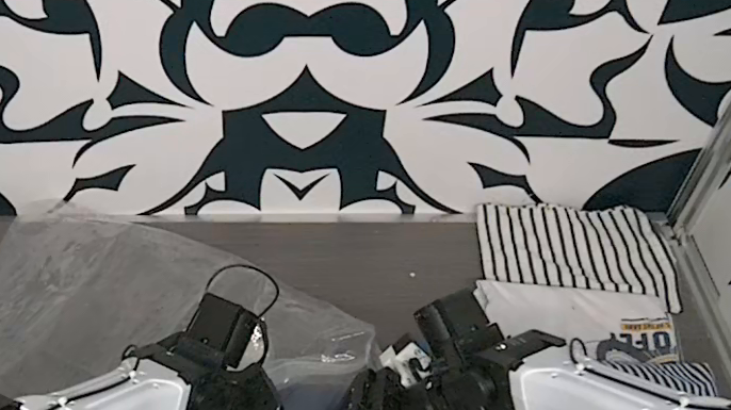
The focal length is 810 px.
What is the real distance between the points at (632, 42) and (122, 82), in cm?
67.2
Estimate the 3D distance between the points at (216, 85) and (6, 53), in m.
0.276
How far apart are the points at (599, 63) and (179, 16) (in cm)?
55.8
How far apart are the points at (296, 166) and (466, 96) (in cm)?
25.8
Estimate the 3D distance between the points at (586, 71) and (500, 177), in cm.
19.3
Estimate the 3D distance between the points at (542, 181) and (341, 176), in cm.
30.4
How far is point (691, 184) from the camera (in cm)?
121.2
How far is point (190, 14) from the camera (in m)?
1.024
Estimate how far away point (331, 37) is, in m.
1.047
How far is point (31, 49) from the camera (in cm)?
104.6
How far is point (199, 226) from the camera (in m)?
1.251
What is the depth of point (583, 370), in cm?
64.2
